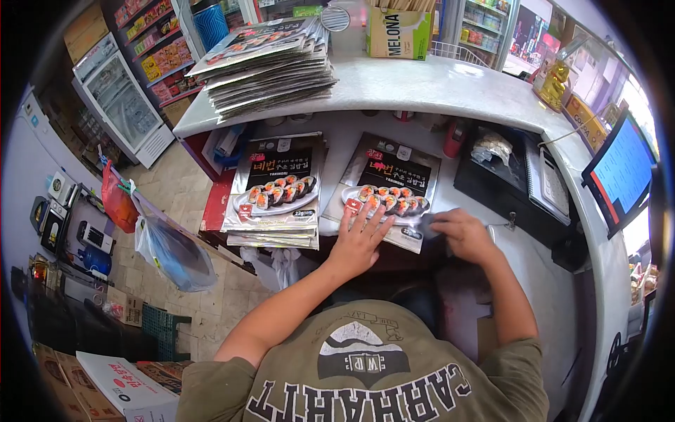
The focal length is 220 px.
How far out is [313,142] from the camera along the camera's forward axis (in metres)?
0.504

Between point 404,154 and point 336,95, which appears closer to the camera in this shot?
point 336,95

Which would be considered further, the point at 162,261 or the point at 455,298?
the point at 455,298

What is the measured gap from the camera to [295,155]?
1.624 feet

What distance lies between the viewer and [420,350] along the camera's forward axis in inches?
9.66

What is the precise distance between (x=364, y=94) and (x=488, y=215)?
0.386 metres

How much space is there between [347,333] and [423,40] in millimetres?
615

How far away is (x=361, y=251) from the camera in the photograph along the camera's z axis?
1.333ft

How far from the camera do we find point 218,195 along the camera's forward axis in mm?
508

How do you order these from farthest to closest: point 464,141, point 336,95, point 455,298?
point 455,298, point 464,141, point 336,95

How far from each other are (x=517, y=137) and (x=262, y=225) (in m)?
0.668

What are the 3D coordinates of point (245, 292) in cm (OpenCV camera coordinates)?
(-58.9, 50.3, 127.1)

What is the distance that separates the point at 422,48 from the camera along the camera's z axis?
0.366 meters

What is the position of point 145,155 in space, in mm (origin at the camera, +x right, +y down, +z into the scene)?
(-2333, -737, 1807)

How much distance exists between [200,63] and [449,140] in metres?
0.578

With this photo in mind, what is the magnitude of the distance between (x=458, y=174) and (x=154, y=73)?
2665mm

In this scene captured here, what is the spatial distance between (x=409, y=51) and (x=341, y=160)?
1.059ft

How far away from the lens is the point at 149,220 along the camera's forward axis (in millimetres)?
351

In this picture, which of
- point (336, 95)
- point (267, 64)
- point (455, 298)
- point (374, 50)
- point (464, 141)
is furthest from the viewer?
point (455, 298)

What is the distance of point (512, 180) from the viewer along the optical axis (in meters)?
0.336

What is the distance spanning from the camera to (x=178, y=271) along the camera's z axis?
0.371m

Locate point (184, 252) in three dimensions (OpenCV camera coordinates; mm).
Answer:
(-352, 86, 412)

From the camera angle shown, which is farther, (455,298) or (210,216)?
(455,298)
